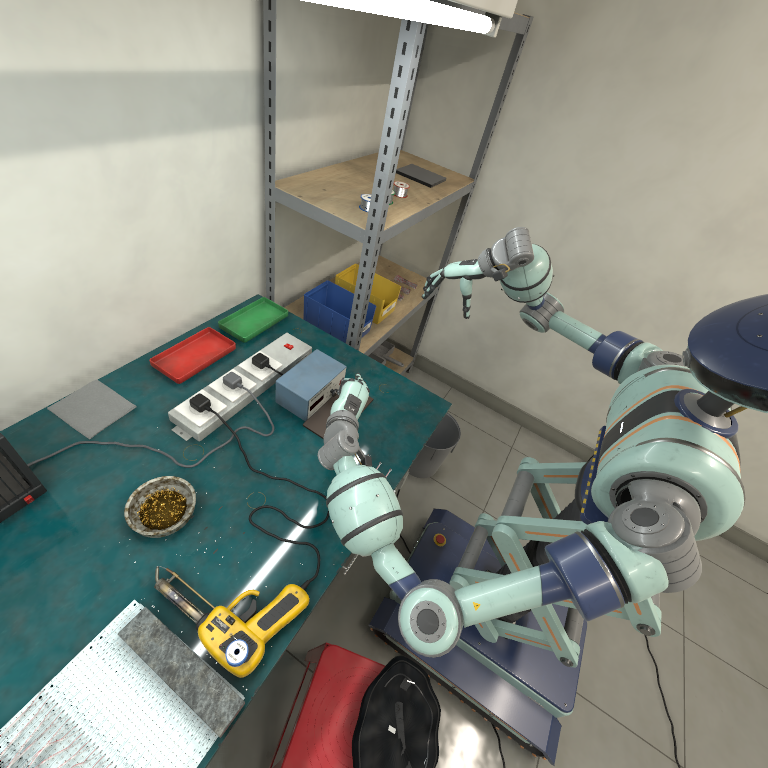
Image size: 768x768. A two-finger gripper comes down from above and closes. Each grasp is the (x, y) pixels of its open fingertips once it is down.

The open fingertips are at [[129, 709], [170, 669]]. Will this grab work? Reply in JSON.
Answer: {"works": false, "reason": "finger_hits_object"}

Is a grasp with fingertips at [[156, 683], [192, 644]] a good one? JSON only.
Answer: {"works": true}

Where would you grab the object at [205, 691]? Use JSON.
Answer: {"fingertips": [[171, 702], [186, 635]]}

